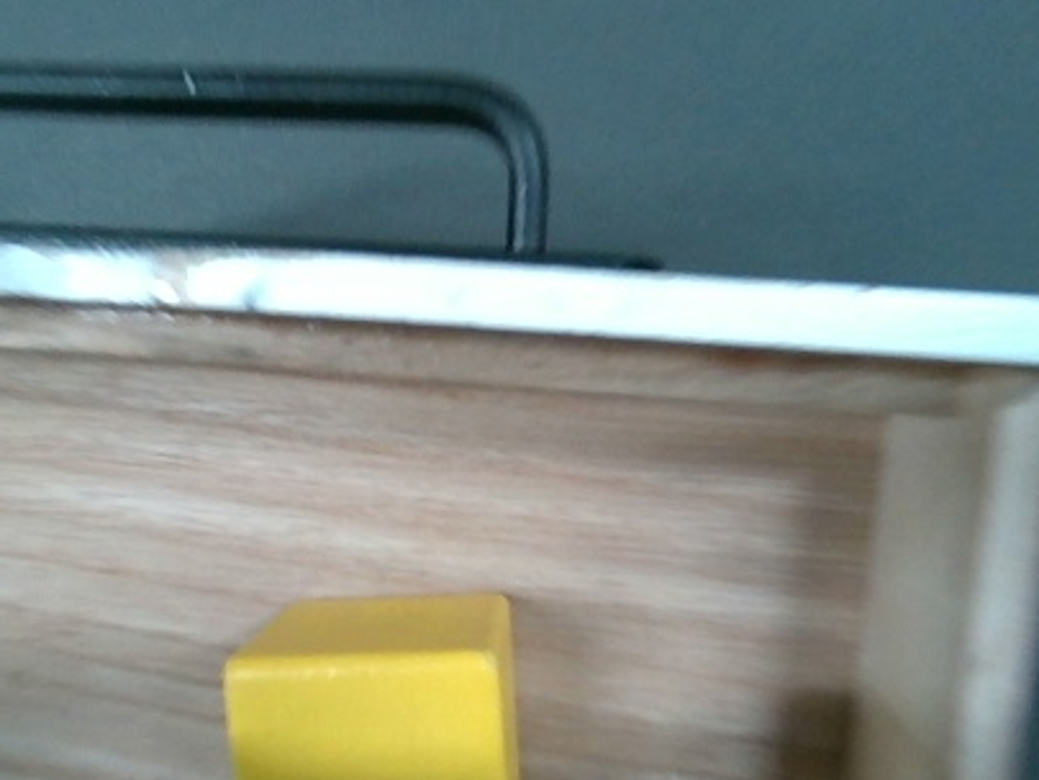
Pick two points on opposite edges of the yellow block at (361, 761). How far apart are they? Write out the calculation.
True span ≈ 4.7 cm
Edge pixels: (234, 766), (516, 755)
Span in pixels = √((516 - 234)² + (766 - 755)²) = 282 px
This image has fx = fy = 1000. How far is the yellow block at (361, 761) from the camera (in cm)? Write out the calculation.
Depth = focal length · true span / span in pixels = 1000 · 4.7 / 282 = 16.7 cm
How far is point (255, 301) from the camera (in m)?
0.15
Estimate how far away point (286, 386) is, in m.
0.21
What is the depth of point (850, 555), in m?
0.20
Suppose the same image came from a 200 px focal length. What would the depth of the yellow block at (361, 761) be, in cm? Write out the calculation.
Depth = focal length · true span / span in pixels = 200 · 4.7 / 282 = 3.3 cm
